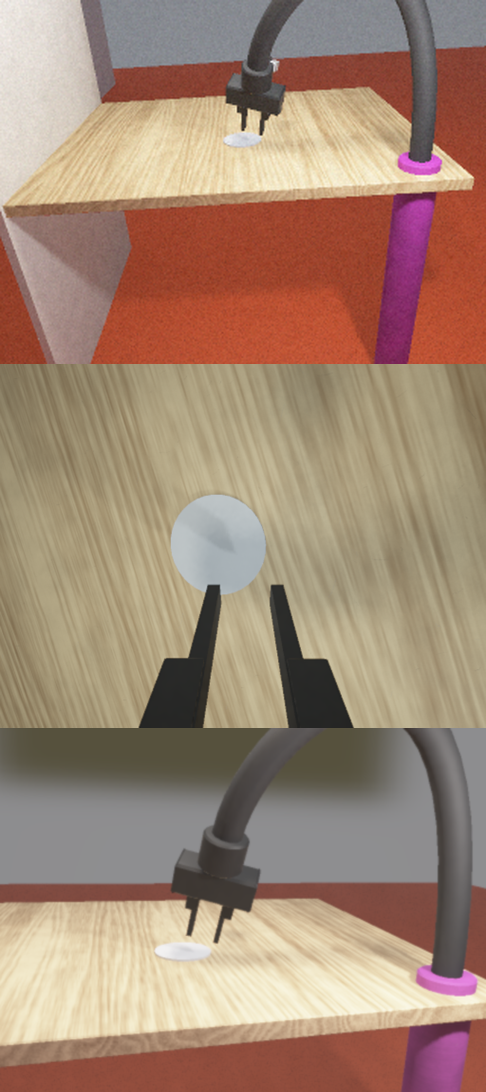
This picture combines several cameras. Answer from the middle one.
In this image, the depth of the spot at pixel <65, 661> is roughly 26 centimetres.
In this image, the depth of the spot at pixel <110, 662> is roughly 24 centimetres.
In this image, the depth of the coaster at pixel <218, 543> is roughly 19 centimetres.
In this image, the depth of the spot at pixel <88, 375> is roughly 21 centimetres.
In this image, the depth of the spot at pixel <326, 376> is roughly 16 centimetres.
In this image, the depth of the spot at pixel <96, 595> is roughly 24 centimetres.
